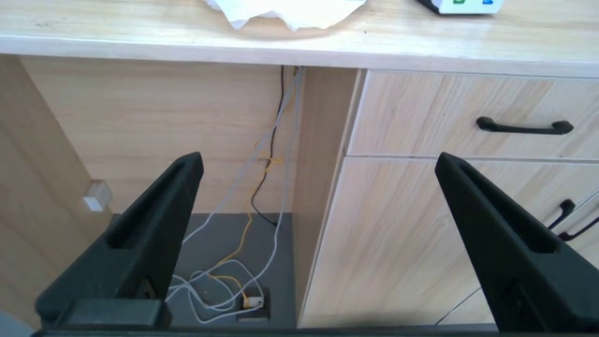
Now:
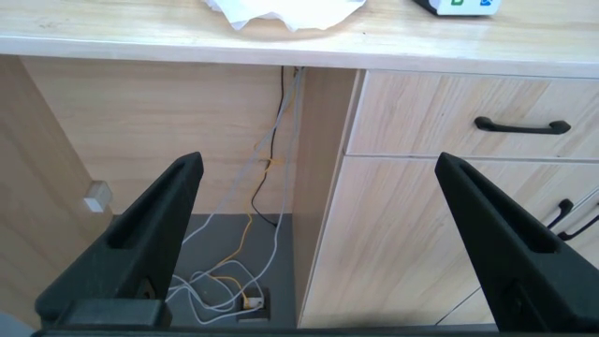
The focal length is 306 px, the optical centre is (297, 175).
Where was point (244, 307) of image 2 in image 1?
[244, 306]
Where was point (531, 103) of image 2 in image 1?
[533, 103]
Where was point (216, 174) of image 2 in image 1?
[216, 174]
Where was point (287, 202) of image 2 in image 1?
[287, 201]
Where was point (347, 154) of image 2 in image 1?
[348, 155]
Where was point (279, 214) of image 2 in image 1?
[279, 214]
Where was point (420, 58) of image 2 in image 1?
[422, 58]
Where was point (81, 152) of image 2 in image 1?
[81, 151]
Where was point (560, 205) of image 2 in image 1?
[561, 205]
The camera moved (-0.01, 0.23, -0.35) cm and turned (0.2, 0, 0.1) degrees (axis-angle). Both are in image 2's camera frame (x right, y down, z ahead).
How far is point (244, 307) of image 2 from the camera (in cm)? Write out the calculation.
Same point in image 1: (244, 306)
Lens distortion: small
With the camera's turn undone = (244, 306) rotated by (-0.2, 0, -0.1) degrees = (244, 307)
Parallax in x = 244 - 244 = 0 px, too small to triangulate
Estimated depth ~ 107.9 cm
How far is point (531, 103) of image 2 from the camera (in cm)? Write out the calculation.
Same point in image 1: (533, 103)
Lens distortion: small
With the camera's turn undone = (533, 103) rotated by (-0.2, 0, -0.1) degrees = (533, 104)
Parallax in x = 533 - 531 = 2 px, too small to triangulate
Estimated depth ~ 38.2 cm
